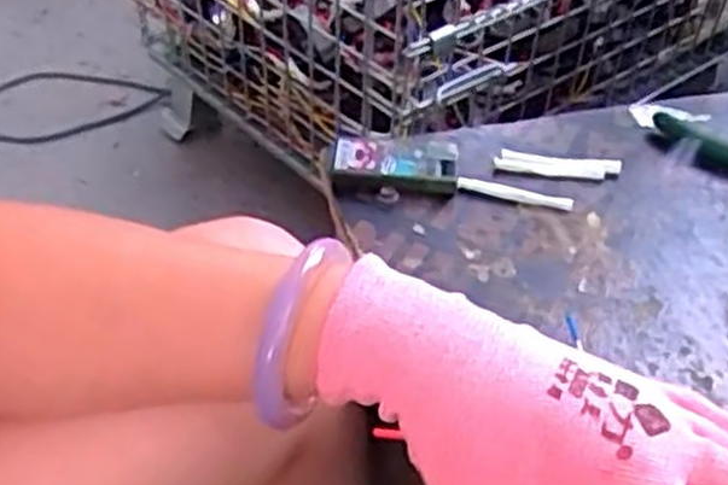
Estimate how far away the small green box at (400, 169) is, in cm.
51.2
